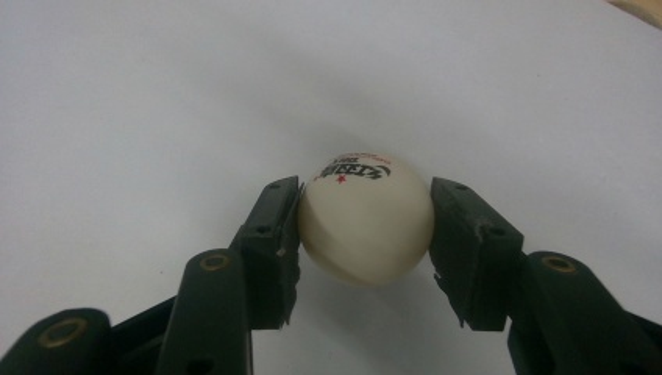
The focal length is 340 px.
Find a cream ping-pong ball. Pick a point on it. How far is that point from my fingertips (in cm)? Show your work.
Where the fingertips would meet: at (357, 207), depth ≈ 11.2 cm
Cream ping-pong ball: at (366, 211), depth ≈ 7.5 cm
Ahead = object depth − fingertip depth = 7.5 − 11.2 = -3.7 cm
Right of the fingertips ≈ -0.1 cm
Down from the fingertips ≈ -0.1 cm
Straight-line distance = √(ahead² + right² + down²) = √((-3.7)² + (-0.1)² + (-0.1)²) = 3.7 cm
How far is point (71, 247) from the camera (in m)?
0.135
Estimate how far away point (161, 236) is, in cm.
13.8
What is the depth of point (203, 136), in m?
0.151
